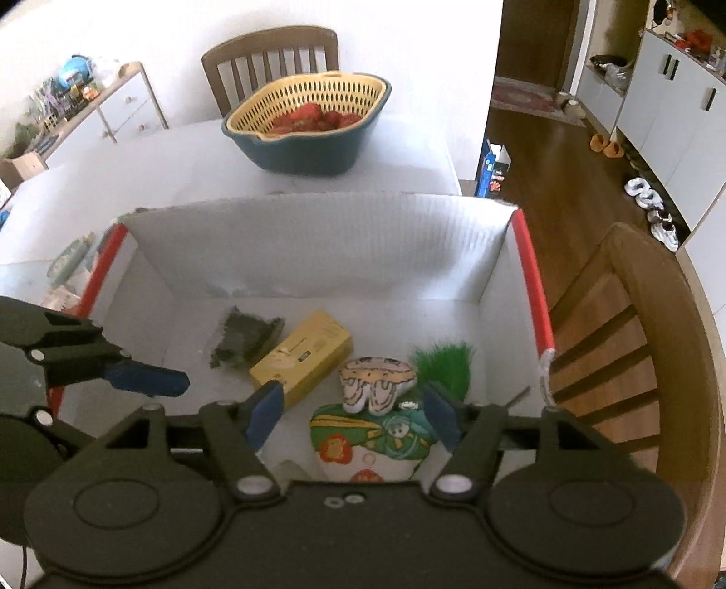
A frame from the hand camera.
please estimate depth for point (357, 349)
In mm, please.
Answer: Around 261 millimeters.
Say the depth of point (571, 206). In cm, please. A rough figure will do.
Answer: Around 138 centimeters.
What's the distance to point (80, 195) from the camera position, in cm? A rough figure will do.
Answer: Around 44 centimeters.
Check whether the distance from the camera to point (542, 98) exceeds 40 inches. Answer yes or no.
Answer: Yes.
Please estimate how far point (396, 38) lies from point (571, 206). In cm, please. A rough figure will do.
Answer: Around 115 centimeters.
